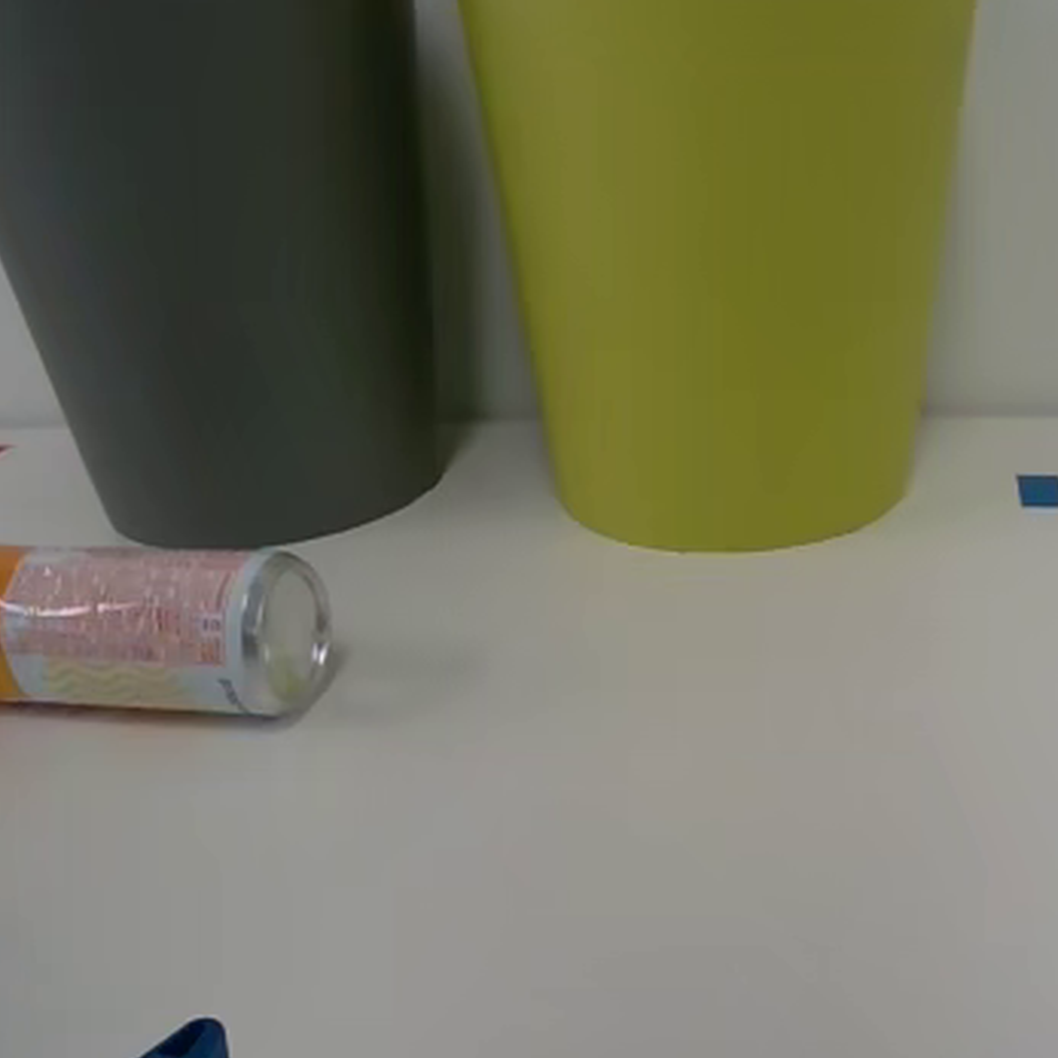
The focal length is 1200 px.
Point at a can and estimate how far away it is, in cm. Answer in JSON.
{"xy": [251, 635], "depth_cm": 36.1}
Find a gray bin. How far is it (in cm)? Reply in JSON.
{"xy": [205, 199], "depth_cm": 43.1}
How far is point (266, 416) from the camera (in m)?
0.482
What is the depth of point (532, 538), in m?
0.506
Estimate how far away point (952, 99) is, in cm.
42.5
